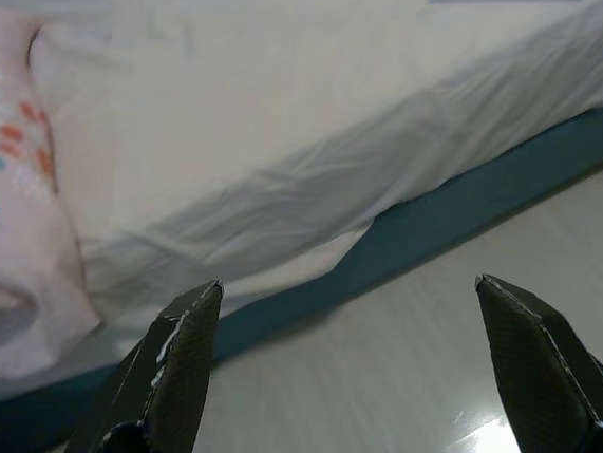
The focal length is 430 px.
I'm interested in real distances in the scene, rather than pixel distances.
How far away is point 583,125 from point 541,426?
2.626 feet

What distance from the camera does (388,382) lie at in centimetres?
82.0

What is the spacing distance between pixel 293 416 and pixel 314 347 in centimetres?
13.7

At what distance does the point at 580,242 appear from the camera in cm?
85.3

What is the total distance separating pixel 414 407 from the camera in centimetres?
78.3

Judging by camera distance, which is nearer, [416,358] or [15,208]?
[15,208]

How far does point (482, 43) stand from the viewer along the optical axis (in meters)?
0.570

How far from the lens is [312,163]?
565 mm

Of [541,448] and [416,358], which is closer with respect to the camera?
[541,448]

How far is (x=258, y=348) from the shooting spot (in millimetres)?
929

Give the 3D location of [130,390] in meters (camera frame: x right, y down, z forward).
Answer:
(-0.029, 0.028, 0.074)

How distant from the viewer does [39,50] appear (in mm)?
770

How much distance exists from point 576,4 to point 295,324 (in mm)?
729

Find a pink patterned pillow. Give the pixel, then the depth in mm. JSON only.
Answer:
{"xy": [18, 214], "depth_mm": 488}

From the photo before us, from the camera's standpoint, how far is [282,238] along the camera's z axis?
2.058ft

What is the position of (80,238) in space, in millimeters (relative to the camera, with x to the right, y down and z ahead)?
(-250, 13, 502)

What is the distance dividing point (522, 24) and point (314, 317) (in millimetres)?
645

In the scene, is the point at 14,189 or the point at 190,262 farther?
the point at 190,262
